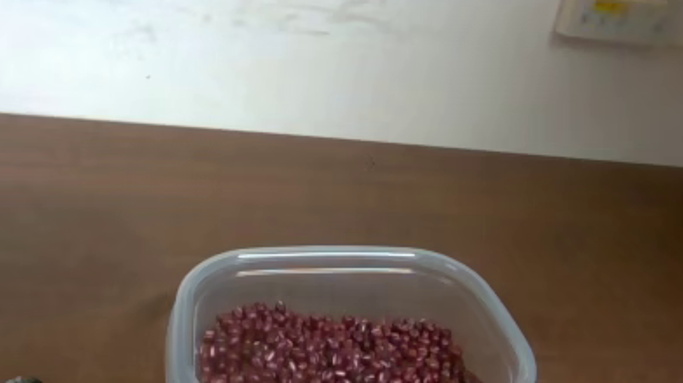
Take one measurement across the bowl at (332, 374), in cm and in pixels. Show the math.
True size ≈ 15.7 cm
Edges: (166, 374), (535, 374)
Size in the image = 535 - 166 = 369 px
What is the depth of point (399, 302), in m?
0.32
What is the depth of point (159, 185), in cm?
49.7
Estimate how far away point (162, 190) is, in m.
0.49
